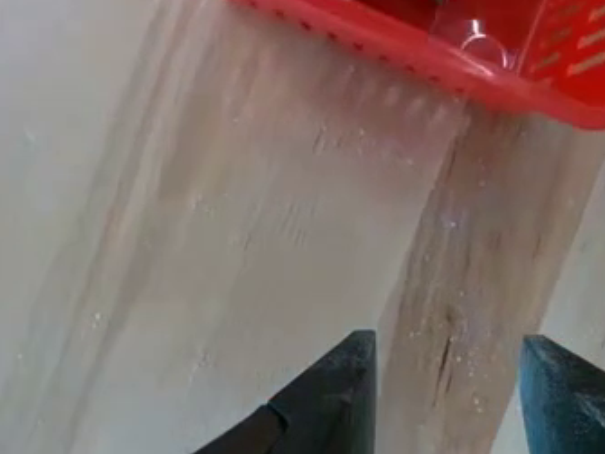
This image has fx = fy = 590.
The camera's distance to the spot at pixel (409, 259) comes out to 16.4 centimetres.
The camera is separated from the spot at pixel (372, 308) by 16.4 centimetres.
In camera coordinates, the spot at pixel (107, 245) has a depth of 17.0 centimetres.
Of the spot at pixel (320, 413) and the spot at pixel (457, 152), the camera is closer to the spot at pixel (320, 413).
The spot at pixel (62, 333) appears at a camera distance of 16.9 centimetres.
The z-distance from the camera to the spot at pixel (186, 181) is 16.9 centimetres.
